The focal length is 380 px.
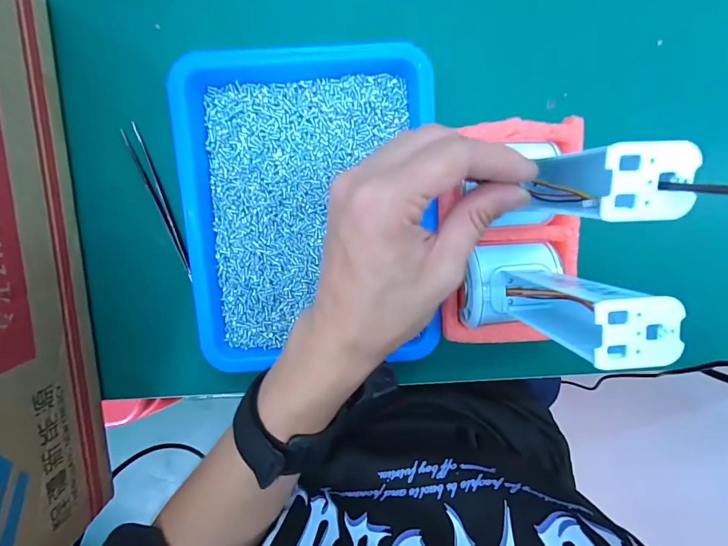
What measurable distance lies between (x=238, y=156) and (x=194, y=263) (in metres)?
0.08

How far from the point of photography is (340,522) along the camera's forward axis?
26.0cm

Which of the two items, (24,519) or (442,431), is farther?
(442,431)

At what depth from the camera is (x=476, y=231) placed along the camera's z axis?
0.541 ft

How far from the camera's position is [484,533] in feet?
0.78

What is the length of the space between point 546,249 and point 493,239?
1.31 inches

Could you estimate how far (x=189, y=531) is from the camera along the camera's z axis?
0.748 ft

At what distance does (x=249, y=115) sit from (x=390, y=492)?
0.957ft

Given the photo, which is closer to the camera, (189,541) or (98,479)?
(189,541)

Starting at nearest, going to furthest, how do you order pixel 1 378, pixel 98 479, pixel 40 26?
1. pixel 1 378
2. pixel 40 26
3. pixel 98 479

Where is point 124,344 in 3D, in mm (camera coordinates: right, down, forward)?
(-203, 60, 320)

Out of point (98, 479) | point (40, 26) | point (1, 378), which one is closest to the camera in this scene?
point (1, 378)

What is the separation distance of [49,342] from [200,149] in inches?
6.34

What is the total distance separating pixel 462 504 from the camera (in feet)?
0.83

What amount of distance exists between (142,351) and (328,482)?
19.6 centimetres

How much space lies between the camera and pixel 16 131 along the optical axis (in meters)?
0.23

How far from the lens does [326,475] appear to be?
29.2cm

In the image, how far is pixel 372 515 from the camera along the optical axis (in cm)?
26.5

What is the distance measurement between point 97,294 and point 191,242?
10.6 centimetres

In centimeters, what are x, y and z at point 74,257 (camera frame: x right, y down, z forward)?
(-21.0, -1.2, 27.4)

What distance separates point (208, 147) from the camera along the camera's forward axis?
26.6cm

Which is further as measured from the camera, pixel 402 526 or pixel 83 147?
pixel 83 147

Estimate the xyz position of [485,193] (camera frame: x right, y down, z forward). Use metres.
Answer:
(0.052, -0.035, 0.163)
